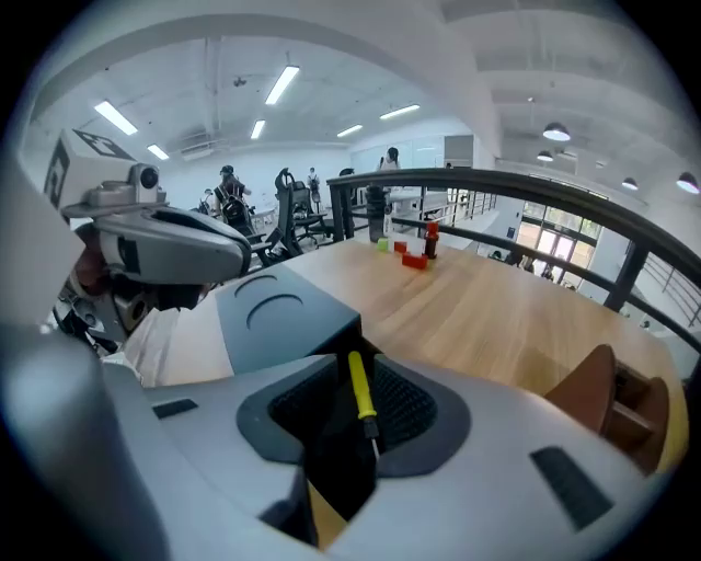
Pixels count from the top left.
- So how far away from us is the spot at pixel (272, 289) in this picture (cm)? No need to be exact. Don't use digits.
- twenty-six centimetres
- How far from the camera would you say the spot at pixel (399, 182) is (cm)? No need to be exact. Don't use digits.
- sixty-nine centimetres
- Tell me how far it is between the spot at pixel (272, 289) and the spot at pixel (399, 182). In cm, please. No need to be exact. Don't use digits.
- seventy-one centimetres
